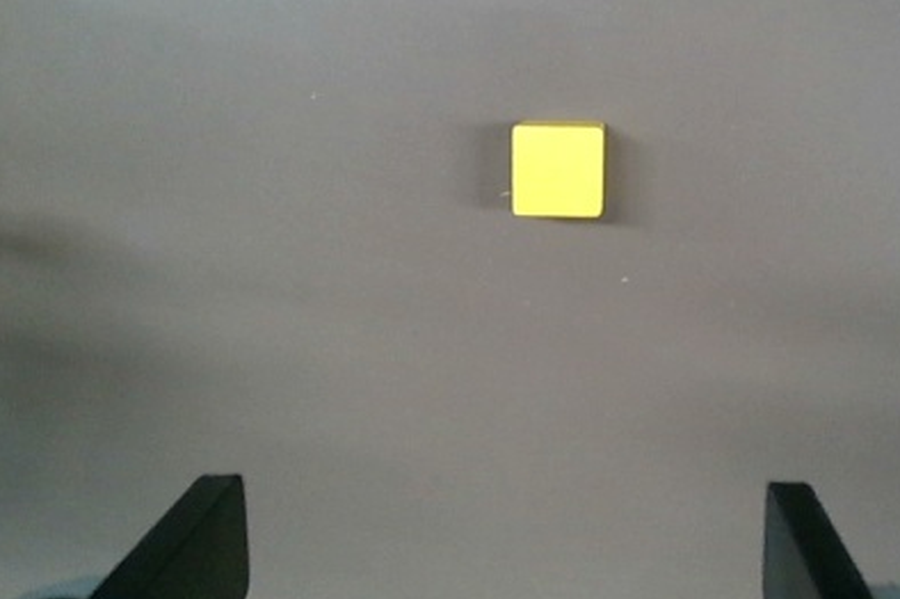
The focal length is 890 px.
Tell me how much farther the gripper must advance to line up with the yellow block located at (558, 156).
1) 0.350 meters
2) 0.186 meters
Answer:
1) 0.350 meters
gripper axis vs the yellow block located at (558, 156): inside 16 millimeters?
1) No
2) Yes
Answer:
1) No
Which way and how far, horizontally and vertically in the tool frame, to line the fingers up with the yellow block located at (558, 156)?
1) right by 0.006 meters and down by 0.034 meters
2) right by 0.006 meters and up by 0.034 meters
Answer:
2) right by 0.006 meters and up by 0.034 meters
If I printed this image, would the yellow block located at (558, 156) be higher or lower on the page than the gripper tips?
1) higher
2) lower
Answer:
1) higher
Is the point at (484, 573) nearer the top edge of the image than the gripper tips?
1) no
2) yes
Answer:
1) no
